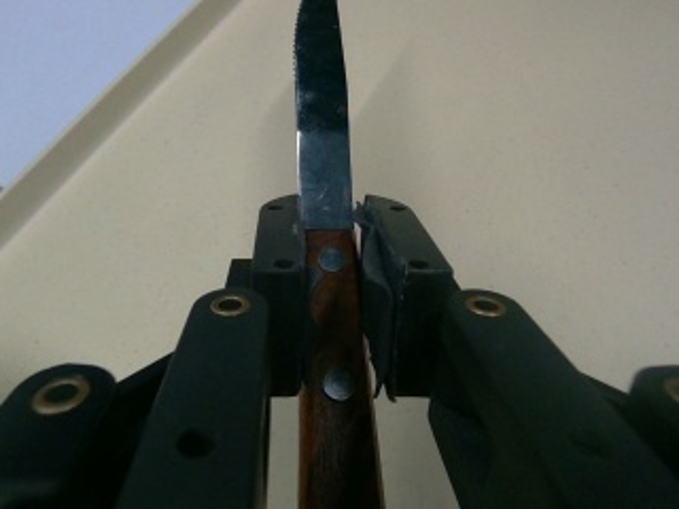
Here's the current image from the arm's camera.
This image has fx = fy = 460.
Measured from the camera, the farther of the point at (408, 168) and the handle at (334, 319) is the point at (408, 168).
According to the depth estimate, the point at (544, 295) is 138 millimeters from the camera.
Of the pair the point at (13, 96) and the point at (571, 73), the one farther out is the point at (13, 96).
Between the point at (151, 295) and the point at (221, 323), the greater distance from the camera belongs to the point at (151, 295).
